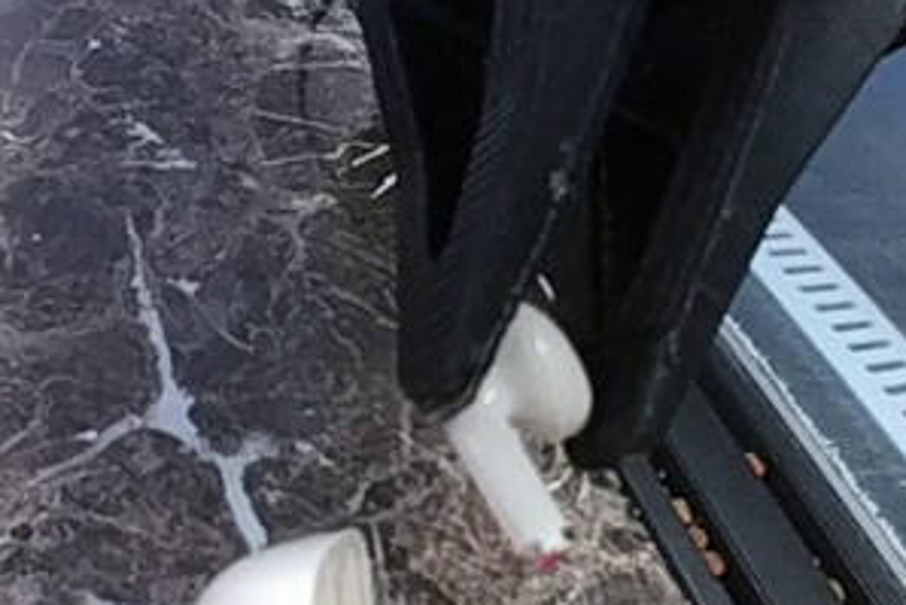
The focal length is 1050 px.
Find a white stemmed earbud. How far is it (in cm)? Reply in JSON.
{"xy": [533, 390], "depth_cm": 11.0}
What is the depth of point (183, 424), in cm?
27.0
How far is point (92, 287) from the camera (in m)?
0.310
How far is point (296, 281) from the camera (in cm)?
32.5
